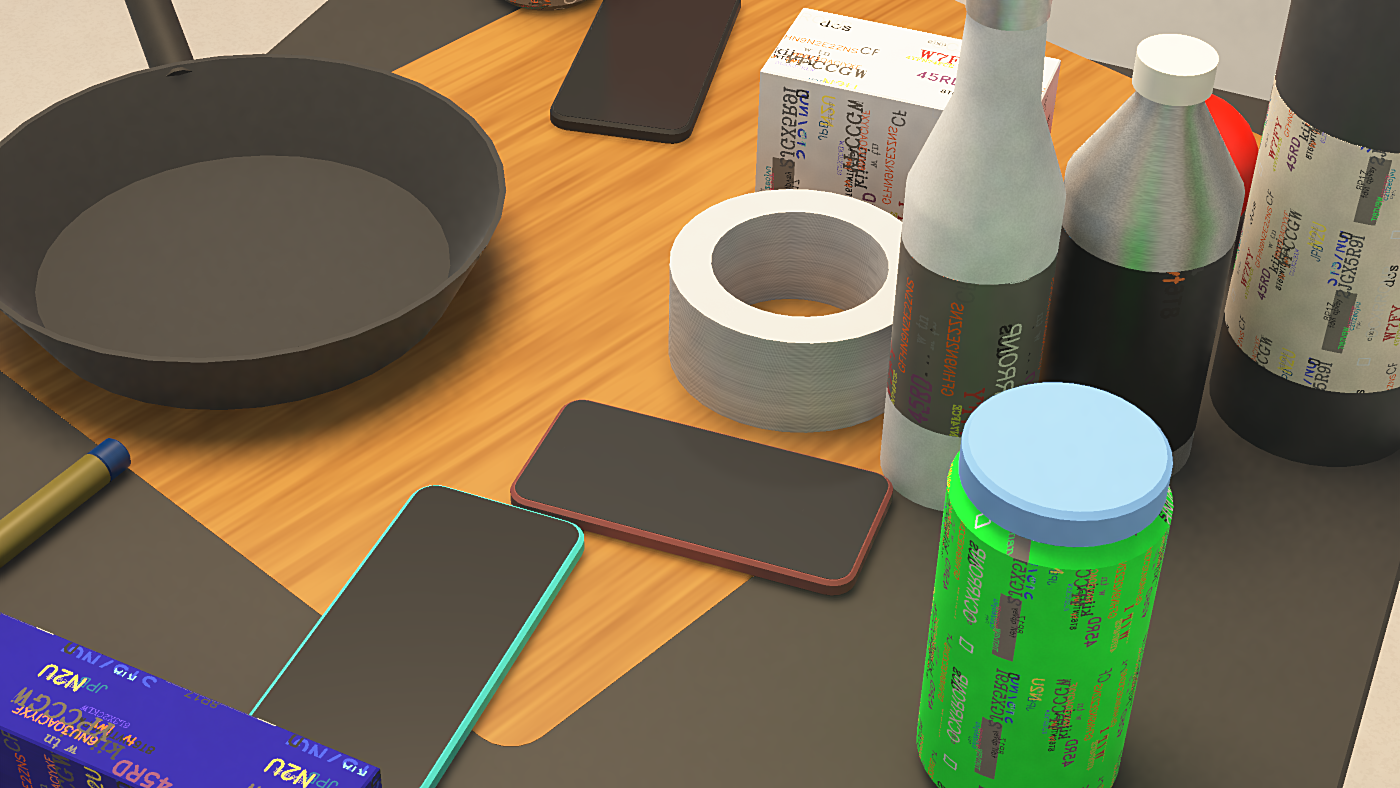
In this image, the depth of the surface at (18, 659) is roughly 0.775 m.
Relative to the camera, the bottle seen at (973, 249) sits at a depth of 0.816 m.
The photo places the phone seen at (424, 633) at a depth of 0.829 m.
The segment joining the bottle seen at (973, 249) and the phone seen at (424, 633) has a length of 0.249 m.
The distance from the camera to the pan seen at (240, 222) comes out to 1.038 m.
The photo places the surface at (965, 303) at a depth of 0.832 m.
